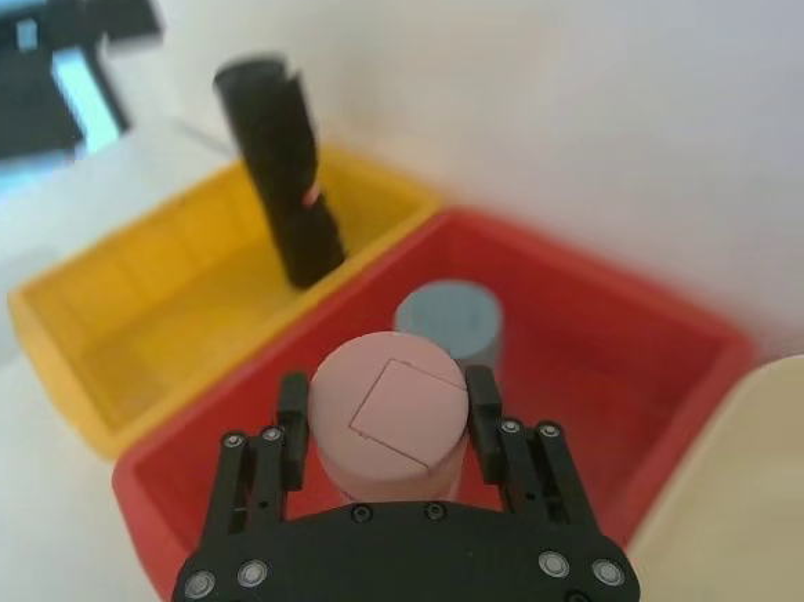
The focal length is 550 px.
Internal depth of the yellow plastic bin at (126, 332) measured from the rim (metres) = 0.069
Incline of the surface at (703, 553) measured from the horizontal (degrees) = 11
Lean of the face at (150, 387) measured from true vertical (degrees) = 90
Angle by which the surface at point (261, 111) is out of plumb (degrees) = 4
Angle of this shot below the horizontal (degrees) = 46
